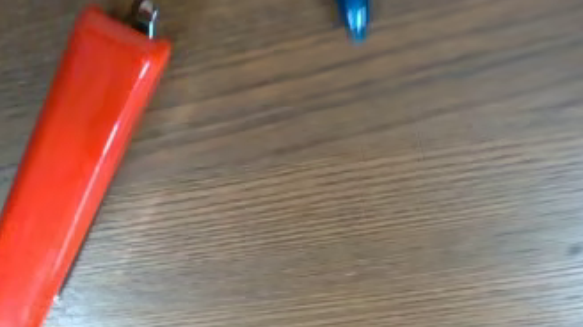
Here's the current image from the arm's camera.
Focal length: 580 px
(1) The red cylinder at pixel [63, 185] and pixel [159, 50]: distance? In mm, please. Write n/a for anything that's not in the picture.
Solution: In the real scene, the red cylinder at pixel [63, 185] and pixel [159, 50] are separated by 41 mm, point to point.
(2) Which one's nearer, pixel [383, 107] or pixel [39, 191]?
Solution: In the depth comparison of pixel [383, 107] and pixel [39, 191], the closer one is pixel [39, 191].
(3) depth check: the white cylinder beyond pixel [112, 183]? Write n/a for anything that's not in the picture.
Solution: n/a
